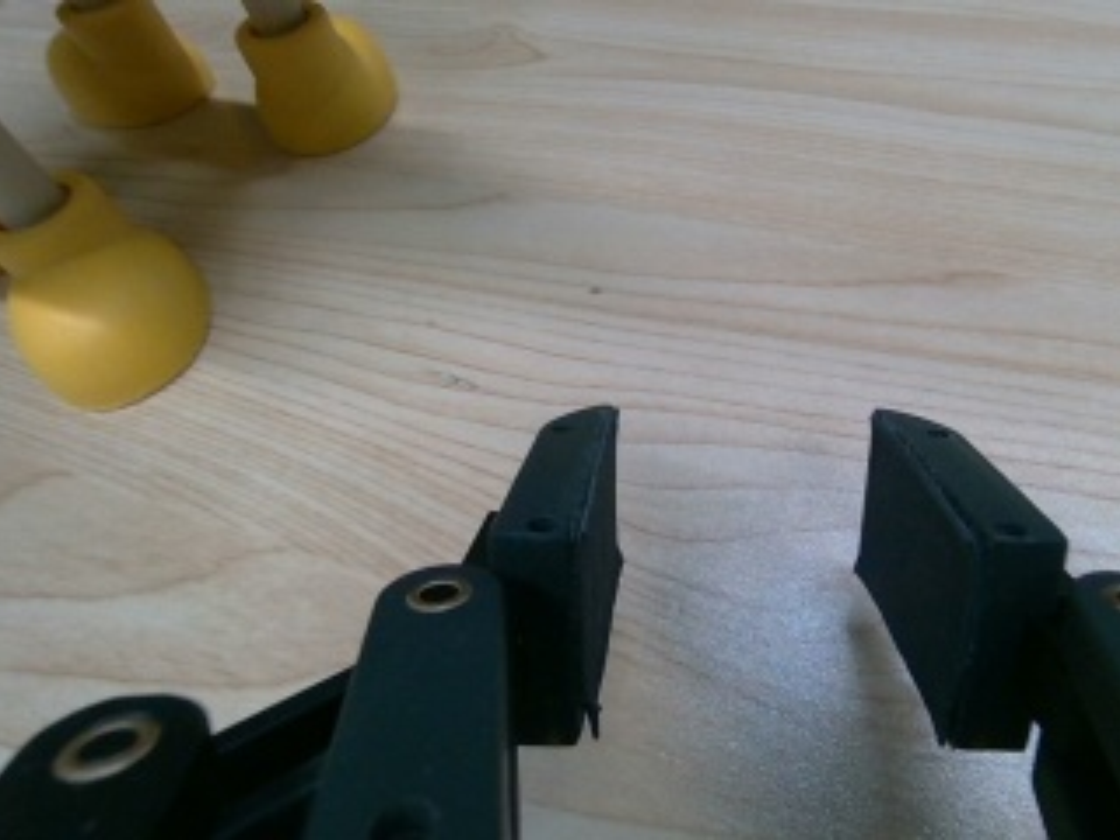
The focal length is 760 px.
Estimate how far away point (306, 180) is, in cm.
19.7
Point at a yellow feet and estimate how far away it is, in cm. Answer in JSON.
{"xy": [110, 295], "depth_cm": 15.0}
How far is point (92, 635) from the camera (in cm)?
12.6
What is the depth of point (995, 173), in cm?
17.0
